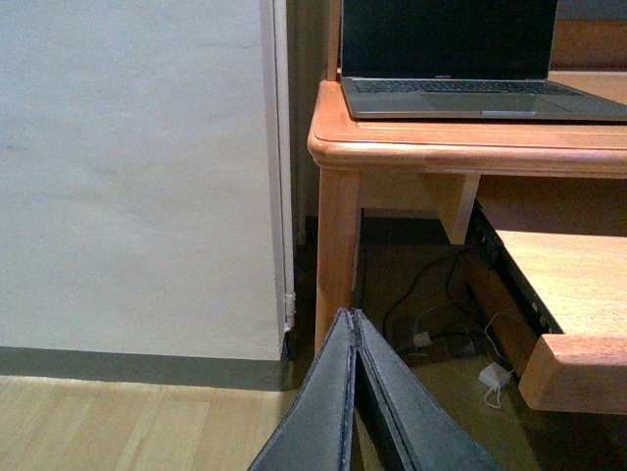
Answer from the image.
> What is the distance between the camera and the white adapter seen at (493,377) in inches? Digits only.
39.0
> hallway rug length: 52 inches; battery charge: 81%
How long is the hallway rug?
The hallway rug is 52 inches long.
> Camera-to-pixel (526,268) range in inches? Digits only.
11.9
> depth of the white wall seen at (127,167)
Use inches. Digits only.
26.8
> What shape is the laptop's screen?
Rectangular
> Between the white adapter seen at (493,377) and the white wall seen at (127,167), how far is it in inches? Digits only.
38.1
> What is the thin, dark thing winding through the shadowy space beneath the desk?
A black cable
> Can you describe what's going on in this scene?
An open laptop sits on a wooden desk with an open drawer, next to a large pale panel. Cables and a white adapter lie in the shadowy space under the desk. A dark, pointed gripper reaches in from the bottom of the view.
